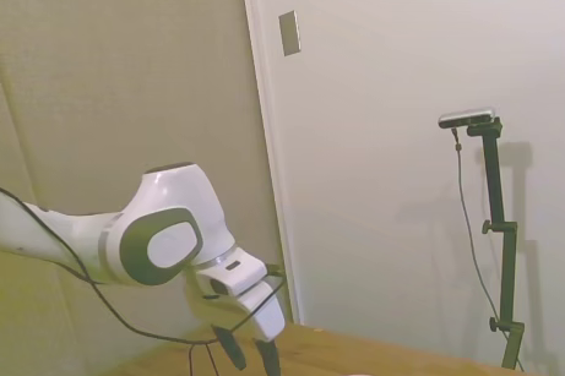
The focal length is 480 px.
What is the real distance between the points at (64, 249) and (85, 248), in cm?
2.7
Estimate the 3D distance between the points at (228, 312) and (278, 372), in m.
0.12
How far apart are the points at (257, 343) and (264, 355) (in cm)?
2.2
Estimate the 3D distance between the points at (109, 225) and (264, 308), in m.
0.22
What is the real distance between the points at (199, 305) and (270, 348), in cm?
14.0
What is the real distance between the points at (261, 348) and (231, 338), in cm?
9.8
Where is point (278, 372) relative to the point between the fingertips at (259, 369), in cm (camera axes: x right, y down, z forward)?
3.4, -0.2, -3.4
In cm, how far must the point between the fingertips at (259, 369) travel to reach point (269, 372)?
5.2
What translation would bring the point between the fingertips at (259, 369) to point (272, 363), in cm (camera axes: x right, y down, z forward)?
2.6, -2.1, -5.0
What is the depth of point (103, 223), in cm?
59.8
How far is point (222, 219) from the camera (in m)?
0.66
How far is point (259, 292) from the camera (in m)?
0.64
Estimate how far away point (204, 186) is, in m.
0.63
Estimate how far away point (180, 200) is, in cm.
60.8
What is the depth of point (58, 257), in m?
0.60
